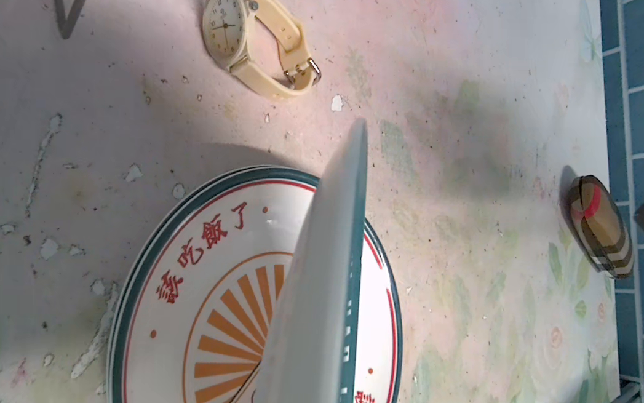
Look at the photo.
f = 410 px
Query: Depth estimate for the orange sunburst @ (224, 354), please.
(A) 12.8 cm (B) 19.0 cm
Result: B
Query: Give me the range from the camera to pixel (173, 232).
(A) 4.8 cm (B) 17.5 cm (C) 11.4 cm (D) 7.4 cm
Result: B
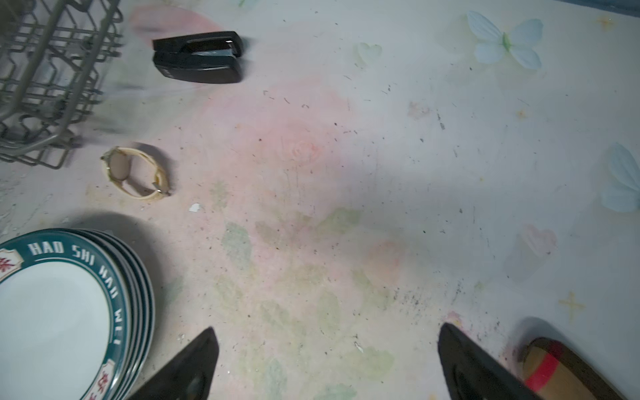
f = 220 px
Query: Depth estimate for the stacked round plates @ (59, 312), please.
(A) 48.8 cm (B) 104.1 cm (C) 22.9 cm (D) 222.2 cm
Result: C
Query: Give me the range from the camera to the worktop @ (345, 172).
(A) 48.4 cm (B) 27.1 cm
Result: B
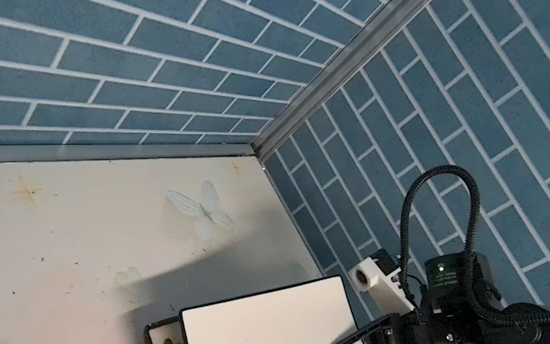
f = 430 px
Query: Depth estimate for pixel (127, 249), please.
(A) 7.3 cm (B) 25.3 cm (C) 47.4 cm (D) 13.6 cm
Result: C
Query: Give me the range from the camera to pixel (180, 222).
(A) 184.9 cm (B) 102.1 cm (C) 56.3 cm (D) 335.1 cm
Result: C
